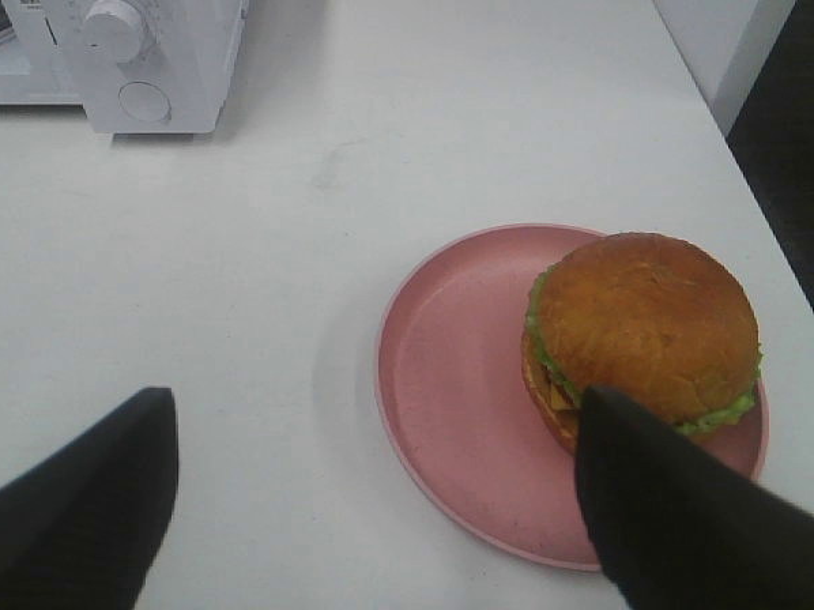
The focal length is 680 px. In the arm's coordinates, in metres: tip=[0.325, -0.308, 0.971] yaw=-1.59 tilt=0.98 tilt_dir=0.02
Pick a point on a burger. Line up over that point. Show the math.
Burger: pixel (637, 313)
Spot straight below the gripper: below the image
Gap right in the image ≈ 0.109 m
Gap up in the image ≈ 0.108 m
Image right, in the arm's axes = (cos(yaw), sin(yaw)) = (cos(-1.59), sin(-1.59)) = (-0.019, -1.000)
Image up, in the arm's axes = (-sin(yaw), cos(yaw)) = (1.000, -0.019)
Move = gap right × image right + gap up × image up = 0.109 × (-0.019, -1.000) + 0.108 × (1.000, -0.019) = (0.106, -0.111) m
Target = tip + move = (0.325, -0.308) + (0.106, -0.111) = (0.431, -0.419) m
Length of the move = √(0.106² + (-0.111)²) = 0.153 m
Lined up already (within 0.02 m)? 0.153 ≥ 0.02, so no
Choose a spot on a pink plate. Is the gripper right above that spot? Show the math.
Pink plate: pixel (470, 439)
Spot straight below the gripper: below the image
Gap right in the image ≈ 0.039 m
Gap up in the image ≈ 0.086 m
Image right, in the arm's axes = (cos(yaw), sin(yaw)) = (cos(-1.59), sin(-1.59)) = (-0.019, -1.000)
Image up, in the arm's axes = (-sin(yaw), cos(yaw)) = (1.000, -0.019)
Move = gap right × image right + gap up × image up = 0.039 × (-0.019, -1.000) + 0.086 × (1.000, -0.019) = (0.085, -0.041) m
Target = tip + move = (0.325, -0.308) + (0.085, -0.041) = (0.410, -0.349) m
Length of the move = √(0.085² + (-0.041)²) = 0.094 m
Lined up (within 0.02 m)? 0.094 ≥ 0.02, so no
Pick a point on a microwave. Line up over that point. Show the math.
Microwave: pixel (128, 38)
Spot straight below the gripper: below the image
Gap right in the image ≈ -0.163 m
Gap up in the image ≈ 0.324 m
Image right, in the arm's axes = (cos(yaw), sin(yaw)) = (cos(-1.59), sin(-1.59)) = (-0.019, -1.000)
Image up, in the arm's axes = (-sin(yaw), cos(yaw)) = (1.000, -0.019)
Move = gap right × image right + gap up × image up = -0.163 × (-0.019, -1.000) + 0.324 × (1.000, -0.019) = (0.327, 0.157) m
Target = tip + move = (0.325, -0.308) + (0.327, 0.157) = (0.652, -0.151) m
Length of the move = √(0.327² + 0.157²) = 0.363 m
Lined up already (within 0.02 m)? 0.363 ≥ 0.02, so no
